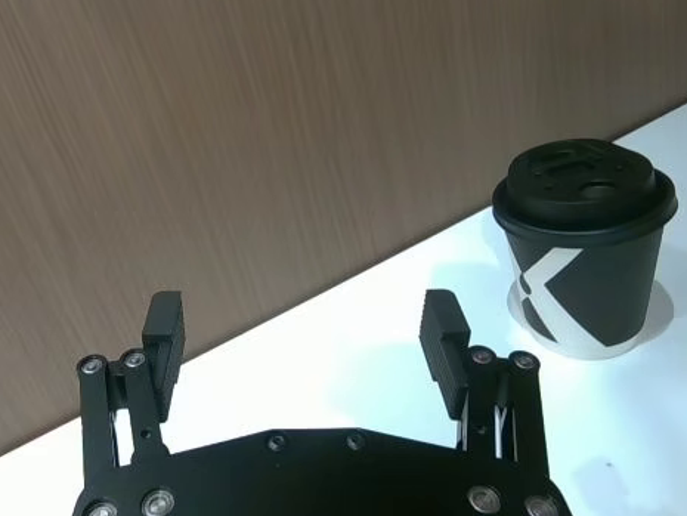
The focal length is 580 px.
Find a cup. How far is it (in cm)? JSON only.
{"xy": [584, 206], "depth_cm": 28.7}
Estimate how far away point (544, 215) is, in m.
0.298
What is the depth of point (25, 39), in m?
0.324
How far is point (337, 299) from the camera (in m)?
0.452
